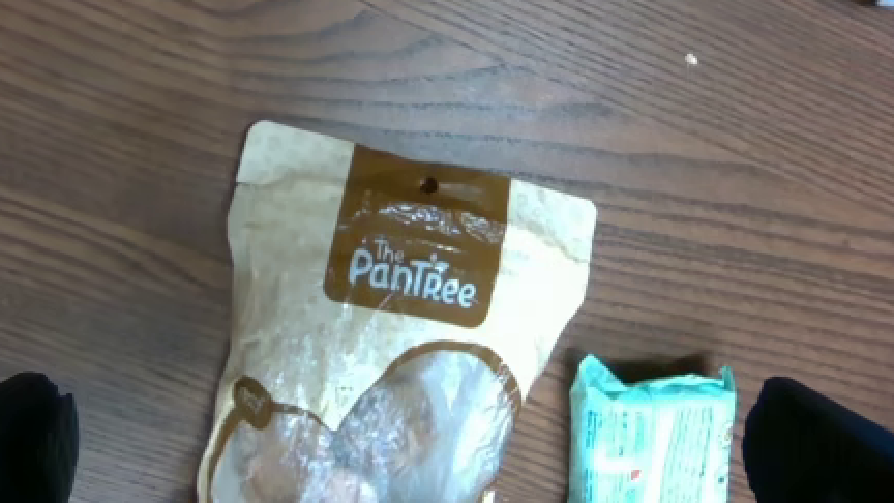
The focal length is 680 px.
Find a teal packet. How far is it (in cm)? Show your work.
Pixel: (650, 427)
Opposite edges: (572, 451), (729, 462)
Apparent span = √((729 − 572)² + (462 − 451)²) = 157 px
Physical span ≈ 7.0 cm
Depth = focal length × physical span / apparent span = 680 × 7.0 / 157 = 30.3 cm
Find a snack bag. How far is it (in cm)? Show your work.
Pixel: (412, 261)
Opposite edges: (233, 337), (523, 393)
Apparent span = √((523 − 233)² + (393 − 337)²) = 295 px
Physical span ≈ 12.5 cm
Depth = focal length × physical span / apparent span = 680 × 12.5 / 295 = 28.8 cm
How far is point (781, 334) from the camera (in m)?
0.326
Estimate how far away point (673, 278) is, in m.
0.317
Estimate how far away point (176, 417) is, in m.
0.292
